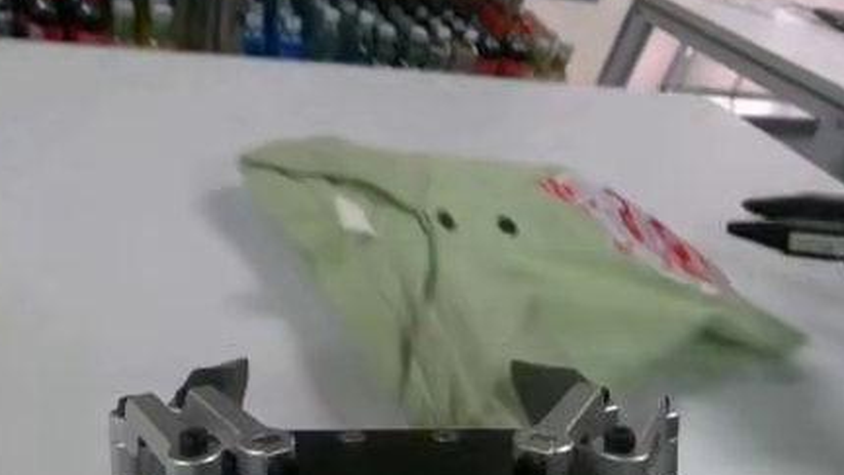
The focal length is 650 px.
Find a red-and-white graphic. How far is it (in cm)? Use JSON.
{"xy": [643, 239], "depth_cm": 45.6}
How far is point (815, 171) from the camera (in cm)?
69.9
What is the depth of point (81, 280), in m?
0.330
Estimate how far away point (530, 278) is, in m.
0.371
